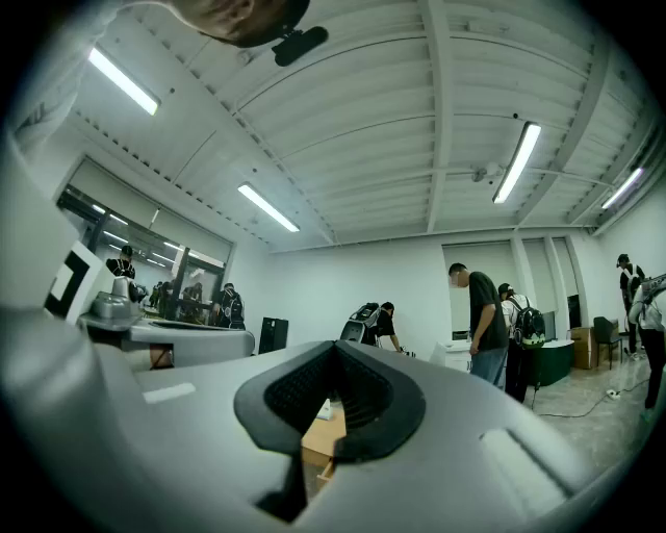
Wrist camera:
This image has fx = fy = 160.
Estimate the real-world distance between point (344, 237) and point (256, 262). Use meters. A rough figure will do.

~2.27 meters

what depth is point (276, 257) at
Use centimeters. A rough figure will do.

Point (276, 257) sits about 400 centimeters away.

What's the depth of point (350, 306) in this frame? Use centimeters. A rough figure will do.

Somewhere near 284 centimeters.

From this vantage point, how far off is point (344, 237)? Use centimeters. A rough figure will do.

Maybe 317 centimeters.

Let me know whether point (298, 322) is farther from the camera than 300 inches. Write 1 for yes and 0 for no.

0

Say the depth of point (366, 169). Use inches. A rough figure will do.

Around 67 inches.

